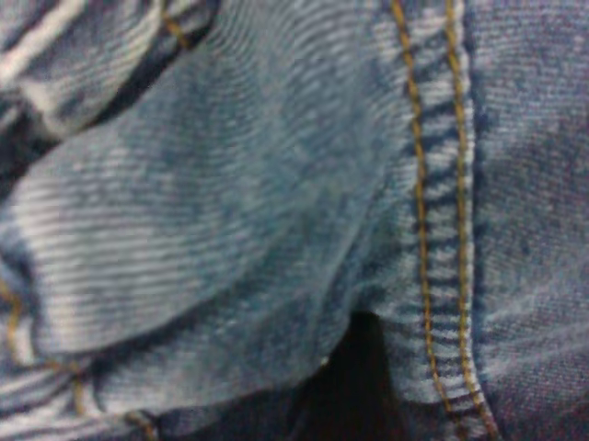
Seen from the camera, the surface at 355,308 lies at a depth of 111 mm.
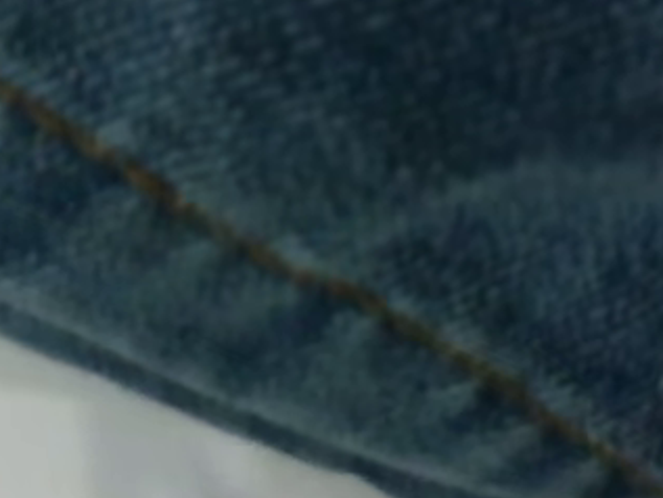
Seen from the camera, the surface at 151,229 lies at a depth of 84 mm.
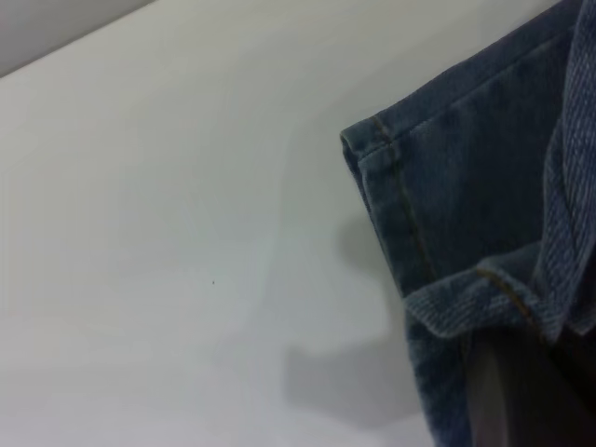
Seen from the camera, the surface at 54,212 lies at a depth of 302 mm.
